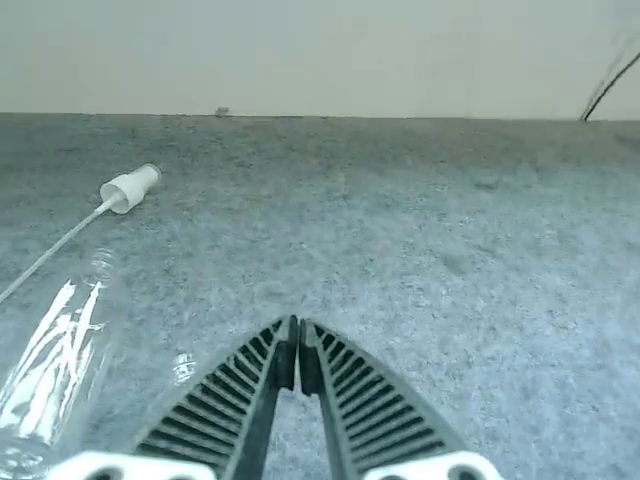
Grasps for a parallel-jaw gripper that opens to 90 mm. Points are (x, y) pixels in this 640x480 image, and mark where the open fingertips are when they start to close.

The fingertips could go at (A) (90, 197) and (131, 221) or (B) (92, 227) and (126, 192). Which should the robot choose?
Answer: A

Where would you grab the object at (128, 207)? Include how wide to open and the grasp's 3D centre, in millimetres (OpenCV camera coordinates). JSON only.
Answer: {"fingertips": [[98, 192], [144, 214]], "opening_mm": 43, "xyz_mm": [-145, -26, 311]}

